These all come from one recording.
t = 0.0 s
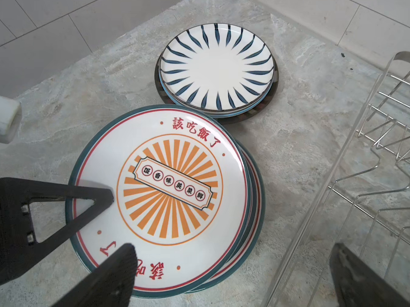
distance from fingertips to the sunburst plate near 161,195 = 14.3 cm.
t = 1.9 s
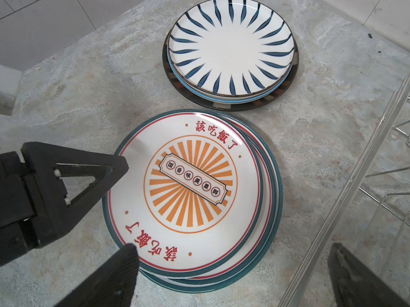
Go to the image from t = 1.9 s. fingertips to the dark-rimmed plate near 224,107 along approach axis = 22.1 cm.
